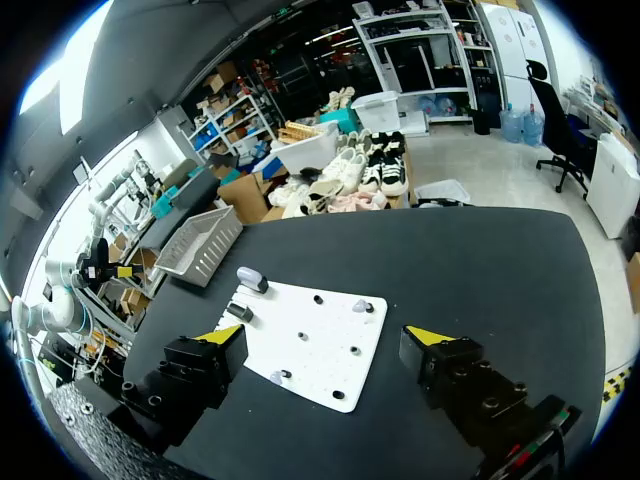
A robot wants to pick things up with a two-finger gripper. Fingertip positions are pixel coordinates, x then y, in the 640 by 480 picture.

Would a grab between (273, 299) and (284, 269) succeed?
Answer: No

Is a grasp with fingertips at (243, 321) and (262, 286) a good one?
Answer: No

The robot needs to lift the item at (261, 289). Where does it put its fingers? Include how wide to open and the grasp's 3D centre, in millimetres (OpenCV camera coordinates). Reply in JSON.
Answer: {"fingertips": [[250, 293], [262, 273]], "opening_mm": 44, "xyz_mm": [-123, 58, 366]}

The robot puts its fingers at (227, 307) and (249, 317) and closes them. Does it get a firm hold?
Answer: No

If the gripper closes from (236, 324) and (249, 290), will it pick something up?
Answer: No

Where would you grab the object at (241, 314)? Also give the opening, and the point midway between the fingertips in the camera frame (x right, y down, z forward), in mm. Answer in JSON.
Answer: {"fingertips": [[237, 324], [247, 305]], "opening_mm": 42, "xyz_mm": [-147, 115, 347]}

